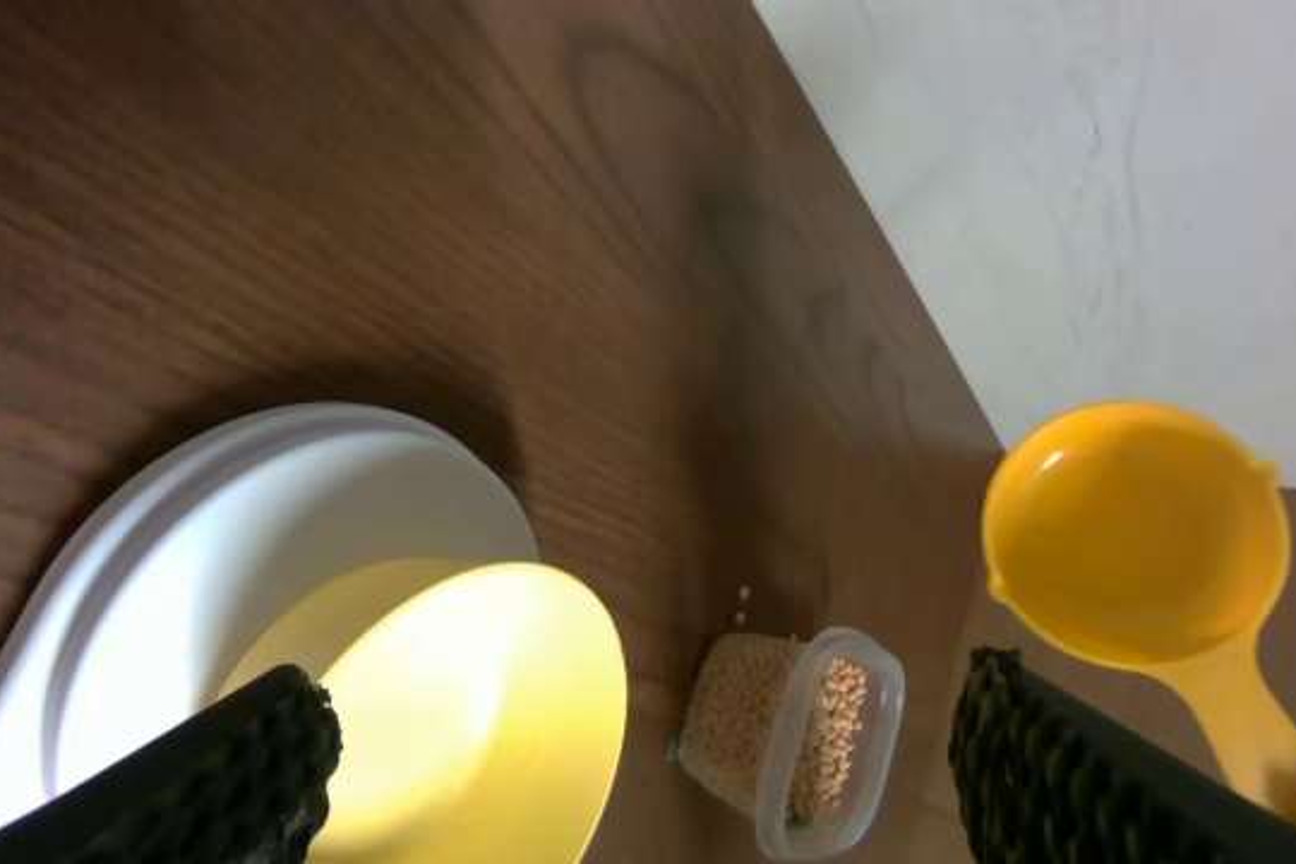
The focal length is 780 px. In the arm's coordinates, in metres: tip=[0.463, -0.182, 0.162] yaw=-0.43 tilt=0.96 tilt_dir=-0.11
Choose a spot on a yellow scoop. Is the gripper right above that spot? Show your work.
Yellow scoop: pixel (1134, 514)
Spot straight below the gripper: (137, 500)
Error right in the image ~ 0.160 m
Error up in the image ~ -0.006 m
Image right, in the arm's axes = (cos(yaw), sin(yaw)) = (cos(-0.43), sin(-0.43)) = (0.909, -0.417)
Image up, in the arm's axes = (-sin(yaw), cos(yaw)) = (0.417, 0.909)
Move = error right * image right + error up * image up = 0.160 * (0.909, -0.417) + (-0.006) * (0.417, 0.909) = (0.143, -0.072) m
Goal = tip + move = (0.463, -0.182) + (0.143, -0.072) = (0.606, -0.254) m
Length of the move = sqrt(0.143**2 + (-0.072)**2) = 0.160 m
Lined up (within 0.02 m)? 0.160 >= 0.02, so no
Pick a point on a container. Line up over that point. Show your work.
Container: pixel (793, 718)
Spot straight below the gripper: (137, 500)
Error right in the image ~ 0.252 m
Error up in the image ~ -0.157 m
Image right, in the arm's axes = (cos(yaw), sin(yaw)) = (cos(-0.43), sin(-0.43)) = (0.909, -0.417)
Image up, in the arm's axes = (-sin(yaw), cos(yaw)) = (0.417, 0.909)
Move = error right * image right + error up * image up = 0.252 * (0.909, -0.417) + (-0.157) * (0.417, 0.909) = (0.164, -0.248) m
Goal = tip + move = (0.463, -0.182) + (0.164, -0.248) = (0.627, -0.430) m
Length of the move = sqrt(0.164**2 + (-0.248)**2) = 0.297 m
Lined up already (within 0.02 m)? 0.297 >= 0.02, so no
